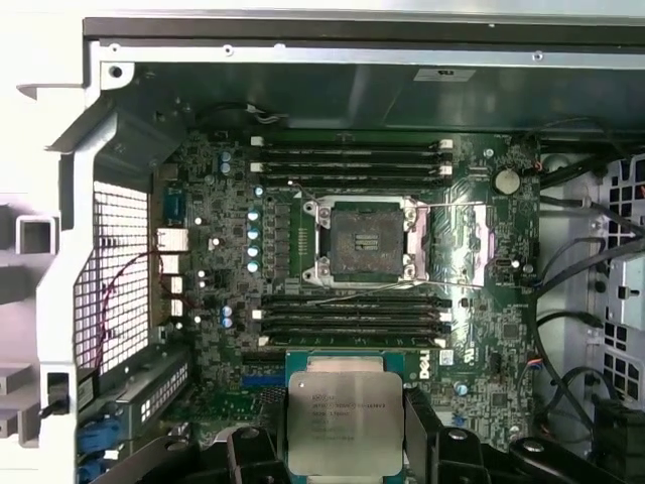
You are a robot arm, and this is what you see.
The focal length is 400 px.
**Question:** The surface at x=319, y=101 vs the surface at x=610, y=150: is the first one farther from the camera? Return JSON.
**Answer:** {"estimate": false}

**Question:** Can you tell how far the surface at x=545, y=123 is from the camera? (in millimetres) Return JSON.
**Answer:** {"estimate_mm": 300}

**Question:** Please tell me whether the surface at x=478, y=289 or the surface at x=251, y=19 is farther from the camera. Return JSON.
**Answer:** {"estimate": "surface at x=478, y=289"}

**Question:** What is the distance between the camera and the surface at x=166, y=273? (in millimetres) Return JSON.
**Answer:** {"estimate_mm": 301}

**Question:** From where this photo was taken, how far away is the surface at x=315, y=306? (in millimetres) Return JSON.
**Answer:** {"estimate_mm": 326}

